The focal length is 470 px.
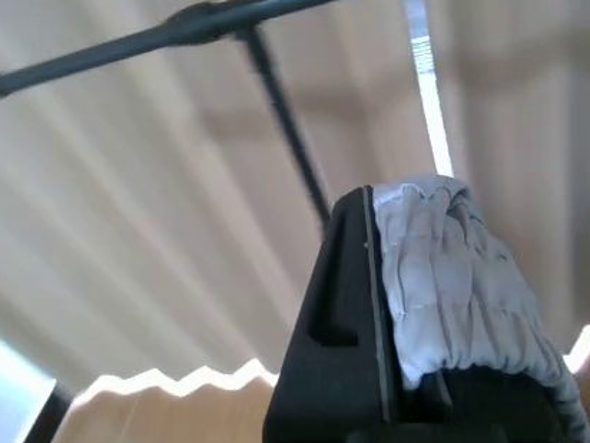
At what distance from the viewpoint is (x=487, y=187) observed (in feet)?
2.53

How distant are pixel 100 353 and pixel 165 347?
21.1 centimetres

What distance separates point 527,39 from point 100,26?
58.8cm

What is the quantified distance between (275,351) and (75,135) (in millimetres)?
739

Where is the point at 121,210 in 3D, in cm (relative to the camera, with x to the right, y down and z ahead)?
(-33.8, -2.3, 96.4)

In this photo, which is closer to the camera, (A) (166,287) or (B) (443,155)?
(B) (443,155)

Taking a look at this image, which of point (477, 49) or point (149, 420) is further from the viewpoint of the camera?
point (149, 420)

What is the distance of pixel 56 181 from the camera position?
93.4 centimetres

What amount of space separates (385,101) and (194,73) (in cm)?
28.7

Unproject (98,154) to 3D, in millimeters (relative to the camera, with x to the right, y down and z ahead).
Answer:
(-344, -119, 870)

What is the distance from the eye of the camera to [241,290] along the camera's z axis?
3.594ft

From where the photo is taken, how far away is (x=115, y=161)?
87.4cm

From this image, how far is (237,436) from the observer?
133.3 cm

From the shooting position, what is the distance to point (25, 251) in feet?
3.64

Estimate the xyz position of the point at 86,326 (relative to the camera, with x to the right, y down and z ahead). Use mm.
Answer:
(-548, 278, 1307)

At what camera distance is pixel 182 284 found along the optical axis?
110.9cm

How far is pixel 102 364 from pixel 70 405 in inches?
12.45

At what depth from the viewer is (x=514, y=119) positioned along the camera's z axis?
0.67m

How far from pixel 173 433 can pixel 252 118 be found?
1066mm

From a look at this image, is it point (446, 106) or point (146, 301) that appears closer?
point (446, 106)

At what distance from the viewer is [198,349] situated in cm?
131.7

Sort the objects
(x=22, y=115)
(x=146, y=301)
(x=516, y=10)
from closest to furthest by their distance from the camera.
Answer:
(x=516, y=10), (x=22, y=115), (x=146, y=301)

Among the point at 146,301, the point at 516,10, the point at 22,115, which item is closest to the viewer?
the point at 516,10
